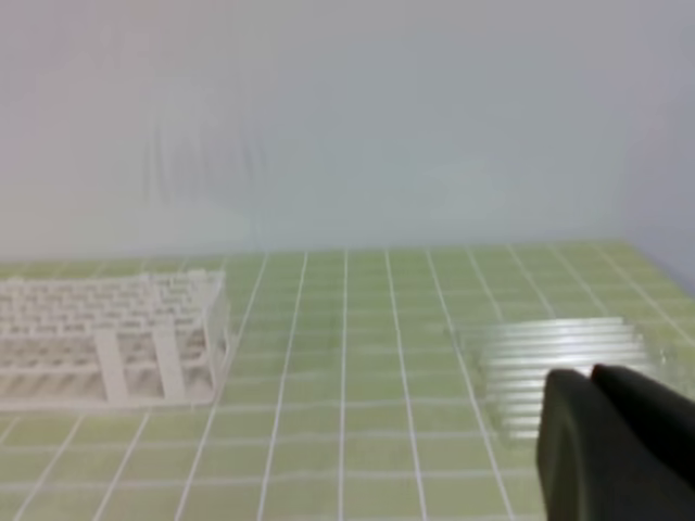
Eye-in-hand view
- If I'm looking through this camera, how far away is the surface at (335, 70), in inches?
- About 27.8 inches.
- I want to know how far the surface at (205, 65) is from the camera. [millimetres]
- About 709 millimetres.
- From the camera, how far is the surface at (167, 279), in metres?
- About 0.541 metres.
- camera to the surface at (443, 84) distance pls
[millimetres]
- About 709 millimetres.
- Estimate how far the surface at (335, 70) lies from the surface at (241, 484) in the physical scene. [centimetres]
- About 46.7 centimetres.
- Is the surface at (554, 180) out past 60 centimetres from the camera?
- Yes.
